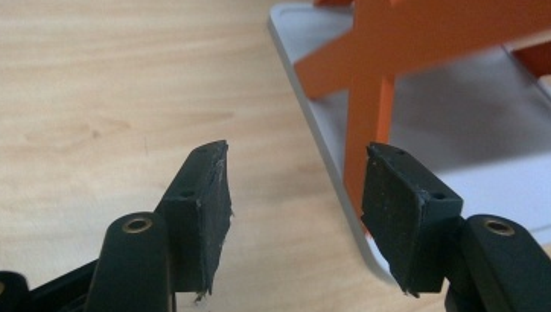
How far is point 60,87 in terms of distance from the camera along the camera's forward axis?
0.228 meters

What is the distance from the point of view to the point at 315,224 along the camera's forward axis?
0.206 m

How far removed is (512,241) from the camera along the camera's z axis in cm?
6.3

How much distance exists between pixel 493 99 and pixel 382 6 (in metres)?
0.194

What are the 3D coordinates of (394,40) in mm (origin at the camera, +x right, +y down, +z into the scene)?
(55, -53, 154)

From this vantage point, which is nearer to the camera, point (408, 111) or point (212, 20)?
point (408, 111)

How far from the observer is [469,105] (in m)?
0.281

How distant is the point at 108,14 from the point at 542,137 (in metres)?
0.377

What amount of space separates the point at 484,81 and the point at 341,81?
18.5cm

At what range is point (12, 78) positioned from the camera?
225mm

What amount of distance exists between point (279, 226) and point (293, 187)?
28 mm

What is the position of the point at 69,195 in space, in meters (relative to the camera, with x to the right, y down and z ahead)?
(-0.120, 0.023, 0.187)

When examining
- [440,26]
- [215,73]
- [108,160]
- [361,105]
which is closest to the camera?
[440,26]

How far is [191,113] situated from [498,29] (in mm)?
183

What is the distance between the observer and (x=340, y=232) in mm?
206

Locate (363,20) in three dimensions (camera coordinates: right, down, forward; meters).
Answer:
(0.045, -0.070, 0.172)

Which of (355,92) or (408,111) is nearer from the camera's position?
(355,92)

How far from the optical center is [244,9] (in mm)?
314

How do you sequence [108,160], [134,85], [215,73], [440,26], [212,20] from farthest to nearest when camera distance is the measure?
[212,20] > [215,73] > [134,85] > [108,160] > [440,26]

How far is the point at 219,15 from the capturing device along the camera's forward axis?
303mm

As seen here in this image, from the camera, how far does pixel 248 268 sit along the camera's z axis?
184mm

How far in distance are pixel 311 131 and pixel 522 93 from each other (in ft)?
0.683

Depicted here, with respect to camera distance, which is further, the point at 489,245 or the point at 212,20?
the point at 212,20
